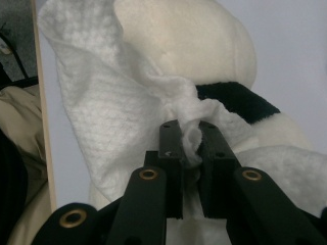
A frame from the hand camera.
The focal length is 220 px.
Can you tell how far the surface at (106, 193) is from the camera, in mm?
about 104 millimeters
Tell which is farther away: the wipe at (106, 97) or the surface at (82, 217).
the wipe at (106, 97)
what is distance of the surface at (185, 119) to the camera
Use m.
about 0.114 meters
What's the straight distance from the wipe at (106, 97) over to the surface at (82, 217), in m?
about 0.057 meters
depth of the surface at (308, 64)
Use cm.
about 25.9 centimeters
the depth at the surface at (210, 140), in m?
about 0.088 meters
